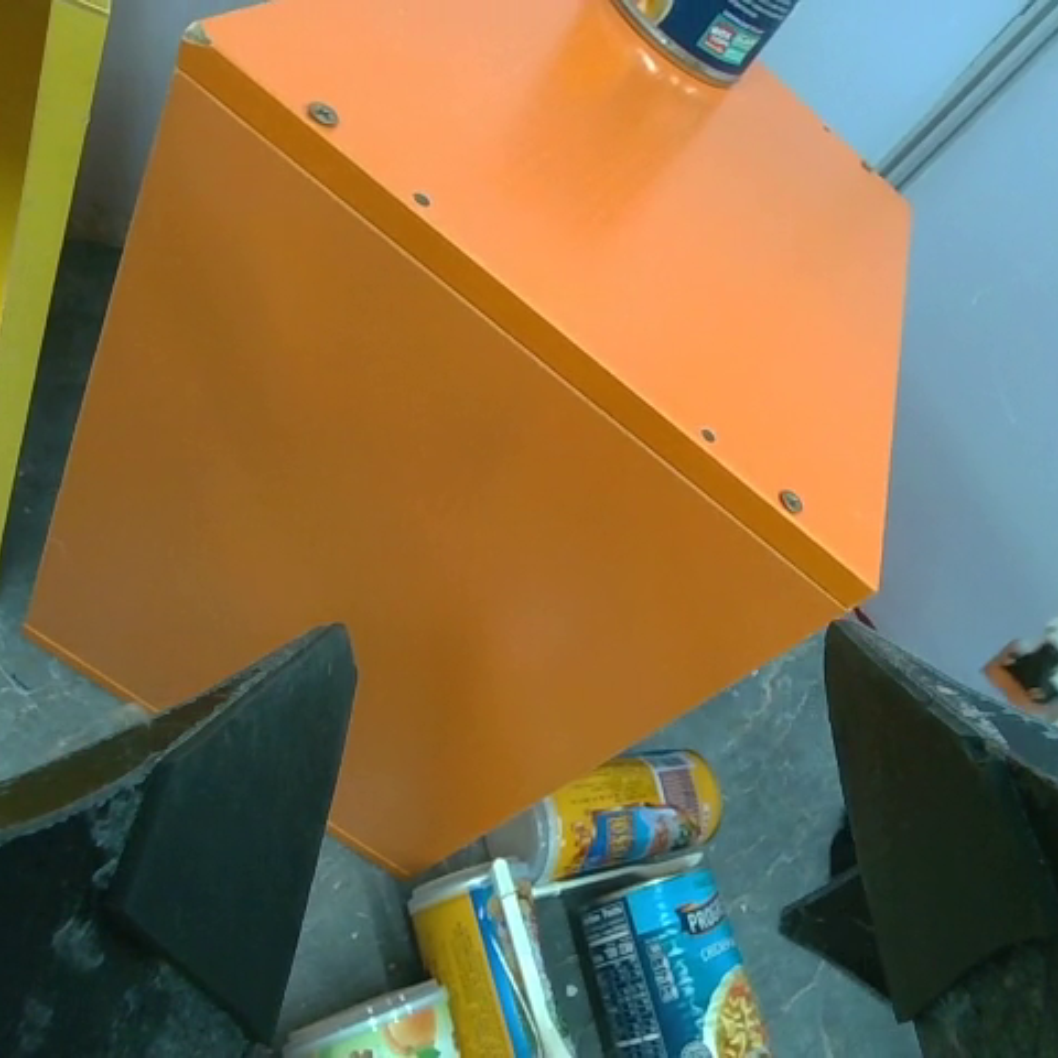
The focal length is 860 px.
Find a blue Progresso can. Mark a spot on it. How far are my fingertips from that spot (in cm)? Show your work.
Where the fingertips would meet: at (583, 639), depth ≈ 14.9 cm
Blue Progresso can: at (664, 957), depth ≈ 46.1 cm
Forward = object depth - fingertip depth = 46.1 - 14.9 = 31.2 cm
Right of the fingertips ≈ 3.8 cm
Down from the fingertips ≈ 21.2 cm
Distance = sqrt(forward^2 + right^2 + down^2) = sqrt(31.2^2 + 3.8^2 + 21.2^2) = 37.9 cm
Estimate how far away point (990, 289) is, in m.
0.817
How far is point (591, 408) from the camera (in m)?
0.243
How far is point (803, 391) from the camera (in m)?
0.295
